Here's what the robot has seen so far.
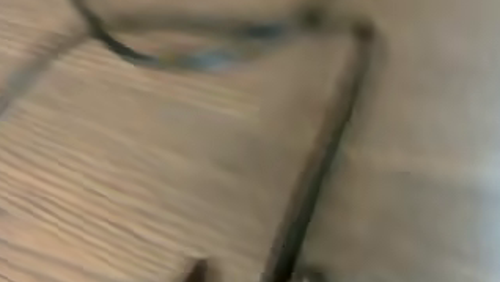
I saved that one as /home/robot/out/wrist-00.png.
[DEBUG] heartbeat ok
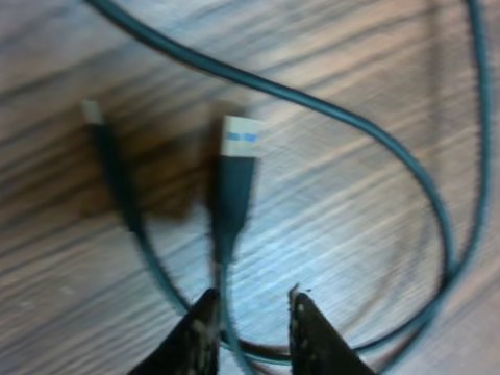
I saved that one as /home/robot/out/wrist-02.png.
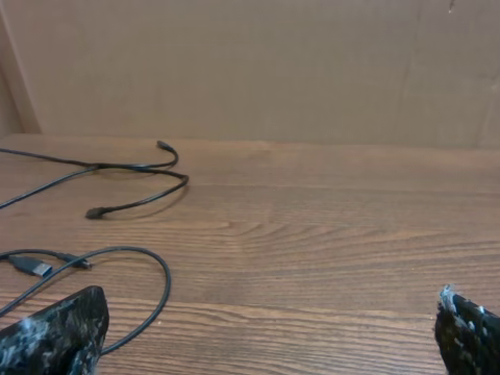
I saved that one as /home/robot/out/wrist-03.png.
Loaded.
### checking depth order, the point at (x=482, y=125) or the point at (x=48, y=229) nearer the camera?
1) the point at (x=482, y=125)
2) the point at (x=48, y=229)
2

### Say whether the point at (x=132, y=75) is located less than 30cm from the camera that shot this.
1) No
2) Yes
1

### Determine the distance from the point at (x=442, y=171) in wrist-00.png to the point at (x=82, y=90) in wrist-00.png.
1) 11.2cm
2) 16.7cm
2

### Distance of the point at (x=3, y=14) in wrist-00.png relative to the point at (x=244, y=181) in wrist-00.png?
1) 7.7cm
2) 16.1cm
2

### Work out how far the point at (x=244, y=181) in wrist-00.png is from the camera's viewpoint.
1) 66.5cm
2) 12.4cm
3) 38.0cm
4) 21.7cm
4

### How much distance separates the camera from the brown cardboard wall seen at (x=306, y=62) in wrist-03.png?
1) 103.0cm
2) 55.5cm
2

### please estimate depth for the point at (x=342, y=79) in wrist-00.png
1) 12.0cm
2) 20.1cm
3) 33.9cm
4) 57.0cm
2

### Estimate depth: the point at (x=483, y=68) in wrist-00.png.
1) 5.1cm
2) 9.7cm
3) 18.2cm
3

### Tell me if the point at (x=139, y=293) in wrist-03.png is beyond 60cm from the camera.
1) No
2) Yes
1

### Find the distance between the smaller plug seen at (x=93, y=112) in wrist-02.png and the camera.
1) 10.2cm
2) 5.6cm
1

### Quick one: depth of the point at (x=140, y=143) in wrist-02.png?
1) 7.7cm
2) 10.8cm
2

